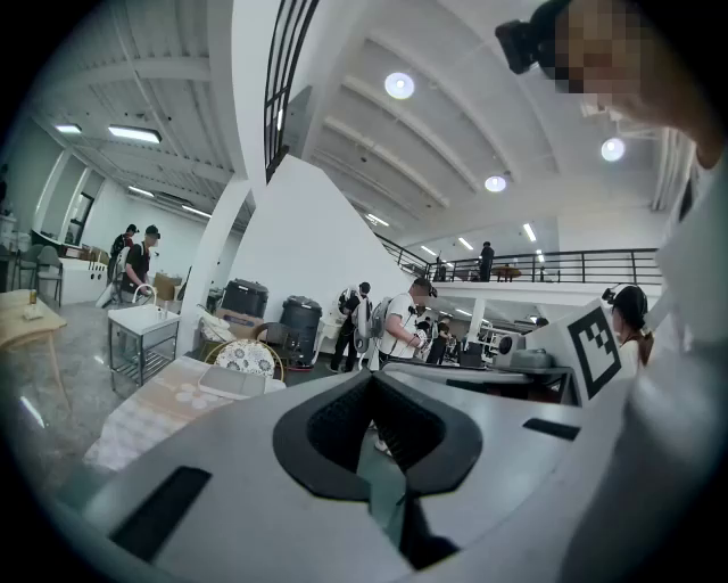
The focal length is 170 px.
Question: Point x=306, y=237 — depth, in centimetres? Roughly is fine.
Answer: 298 centimetres

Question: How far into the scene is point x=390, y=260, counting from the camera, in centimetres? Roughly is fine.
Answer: 385 centimetres

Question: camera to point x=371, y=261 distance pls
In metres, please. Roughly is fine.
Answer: 3.62 metres

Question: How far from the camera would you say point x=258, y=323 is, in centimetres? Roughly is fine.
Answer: 189 centimetres

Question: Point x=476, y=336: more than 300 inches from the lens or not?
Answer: no

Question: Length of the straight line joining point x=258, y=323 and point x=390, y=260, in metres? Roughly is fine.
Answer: 2.92 metres

